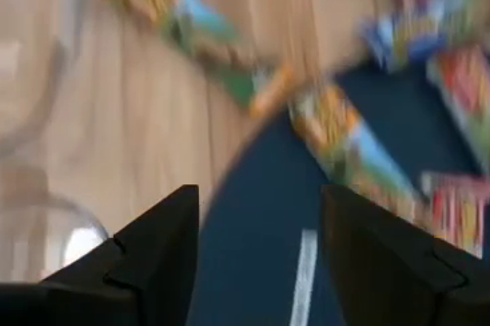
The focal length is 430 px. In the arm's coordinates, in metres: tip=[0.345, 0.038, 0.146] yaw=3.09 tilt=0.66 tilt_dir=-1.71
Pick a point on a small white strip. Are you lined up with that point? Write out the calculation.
Small white strip: pixel (305, 278)
Going straight down, the gripper lands at: (224, 241)
Error right in the picture ≈ 0.047 m
Error up in the picture ≈ -0.021 m
Picture right, in the arm's axes = (cos(yaw), sin(yaw)) = (cos(3.09), sin(3.09)) = (-0.999, 0.052)
Picture up, in the arm's axes = (-sin(yaw), cos(yaw)) = (-0.052, -0.999)
Move = error right · picture right + error up · picture up = 0.047 · (-0.999, 0.052) + (-0.021) · (-0.052, -0.999) = (-0.046, 0.023) m
Target = tip + move = (0.345, 0.038) + (-0.046, 0.023) = (0.299, 0.061) m
Distance to move = √((-0.046)² + 0.023²) = 0.051 m
Lined up (within 0.02 m)? 0.051 ≥ 0.02, so no
